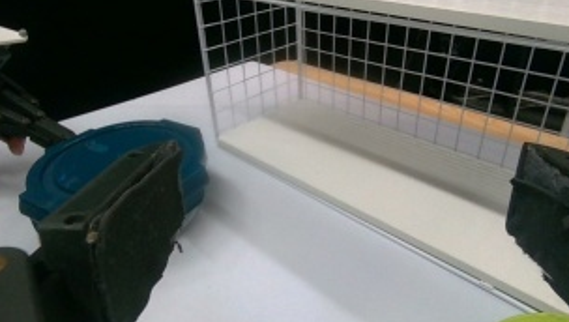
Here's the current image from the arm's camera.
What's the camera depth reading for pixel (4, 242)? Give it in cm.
38.1
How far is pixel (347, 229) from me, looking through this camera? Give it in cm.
37.2
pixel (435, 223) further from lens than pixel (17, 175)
No.
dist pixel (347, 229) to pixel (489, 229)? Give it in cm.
12.1
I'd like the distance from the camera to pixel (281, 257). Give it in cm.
34.8
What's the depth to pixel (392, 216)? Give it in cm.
36.4
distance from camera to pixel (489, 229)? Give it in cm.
34.0
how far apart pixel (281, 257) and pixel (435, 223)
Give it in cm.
13.6
